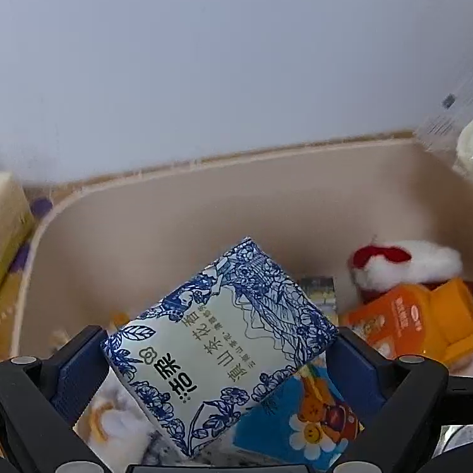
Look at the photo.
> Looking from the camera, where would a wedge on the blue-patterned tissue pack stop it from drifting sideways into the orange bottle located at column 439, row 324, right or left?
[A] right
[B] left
[A] right
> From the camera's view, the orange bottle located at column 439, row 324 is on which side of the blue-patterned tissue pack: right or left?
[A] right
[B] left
[A] right
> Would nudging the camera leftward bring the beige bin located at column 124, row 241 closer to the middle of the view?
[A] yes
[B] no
[A] yes
